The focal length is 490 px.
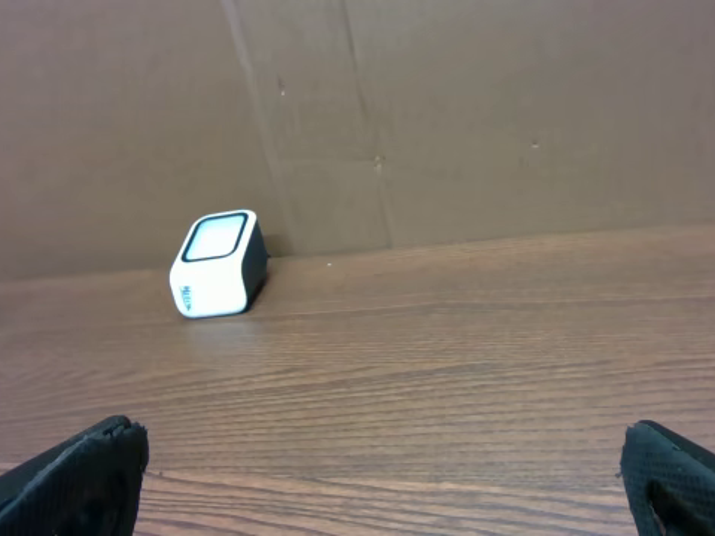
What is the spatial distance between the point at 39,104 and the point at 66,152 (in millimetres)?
71

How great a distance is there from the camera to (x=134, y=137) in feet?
2.304

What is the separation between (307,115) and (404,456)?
17.16 inches

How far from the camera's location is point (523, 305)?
0.456 metres

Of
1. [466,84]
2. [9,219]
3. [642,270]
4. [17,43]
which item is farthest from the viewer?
[9,219]

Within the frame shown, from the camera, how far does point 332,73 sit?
57.6 cm

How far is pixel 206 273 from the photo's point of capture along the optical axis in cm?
55.8

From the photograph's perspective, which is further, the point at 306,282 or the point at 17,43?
the point at 17,43

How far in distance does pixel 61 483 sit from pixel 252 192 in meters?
0.636

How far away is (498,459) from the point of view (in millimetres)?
306

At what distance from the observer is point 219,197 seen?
0.705 metres

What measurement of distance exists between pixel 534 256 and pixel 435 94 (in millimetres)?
220

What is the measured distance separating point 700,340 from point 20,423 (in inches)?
23.52

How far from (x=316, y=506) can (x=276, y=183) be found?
17.91 inches

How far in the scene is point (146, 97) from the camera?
66.4cm

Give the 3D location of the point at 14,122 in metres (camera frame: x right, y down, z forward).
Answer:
(-0.514, -0.218, 0.759)

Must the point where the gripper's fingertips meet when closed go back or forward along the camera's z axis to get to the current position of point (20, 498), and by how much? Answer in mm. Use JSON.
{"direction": "back", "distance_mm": 30}

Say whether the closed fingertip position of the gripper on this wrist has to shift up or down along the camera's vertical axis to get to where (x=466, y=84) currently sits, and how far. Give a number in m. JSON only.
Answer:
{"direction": "up", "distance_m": 0.243}

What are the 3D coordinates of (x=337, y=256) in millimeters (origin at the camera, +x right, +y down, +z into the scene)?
(-26, -15, 669)

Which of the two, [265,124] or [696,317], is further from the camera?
[265,124]

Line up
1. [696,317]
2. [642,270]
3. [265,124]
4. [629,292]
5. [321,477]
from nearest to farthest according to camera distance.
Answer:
[321,477]
[696,317]
[629,292]
[642,270]
[265,124]

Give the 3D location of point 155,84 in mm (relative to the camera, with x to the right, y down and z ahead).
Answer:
(-263, -241, 650)

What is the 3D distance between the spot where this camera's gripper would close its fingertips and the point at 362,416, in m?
0.289

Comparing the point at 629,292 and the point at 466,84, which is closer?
the point at 629,292

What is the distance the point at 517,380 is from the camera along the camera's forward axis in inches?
14.44

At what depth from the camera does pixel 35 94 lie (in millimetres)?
720

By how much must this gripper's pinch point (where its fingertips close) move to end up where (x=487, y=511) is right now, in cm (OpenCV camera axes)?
(6.9, 10.7, 18.1)
